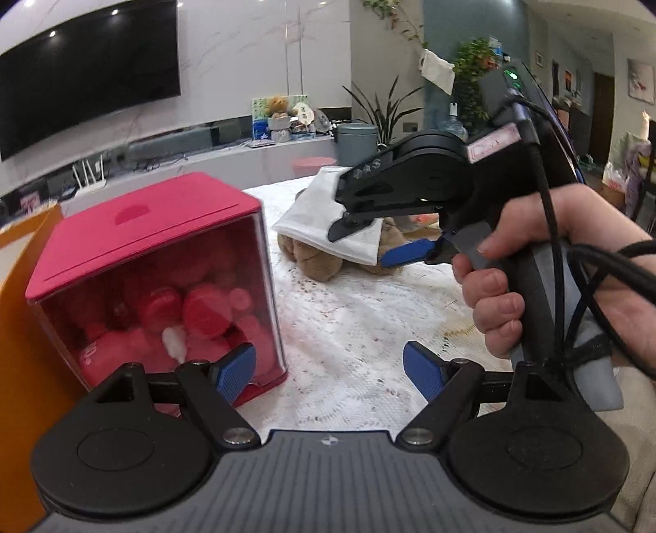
How far from the camera would you say the red box at pixel 156,283 is? Use inches. Leave out the unit.
Answer:
4.9
What distance is the plush at pixel 312,256 from the camera at? Use inches. Leave out the unit.
Answer:
10.6
Is it point 381,96 or point 264,154 that's farther from the camera?
Answer:
point 381,96
Who is nearer to the camera, the cloth at pixel 316,213 or point 264,276?
Answer:
point 264,276
Okay, point 432,108 versus the table at pixel 361,328: which one's closer to the camera?
Answer:
table at pixel 361,328
Camera distance of point 581,216? Use inches. Leave out the unit.
Answer:
4.2
What's the distance from my viewpoint to point 252,443? Use inches. Leave out the unit.
Answer:
2.4
Estimate the real-world distance between the table at pixel 361,328 and the cloth at pixel 316,213. Use inches. Leave out the unit.
Answer:
4.3
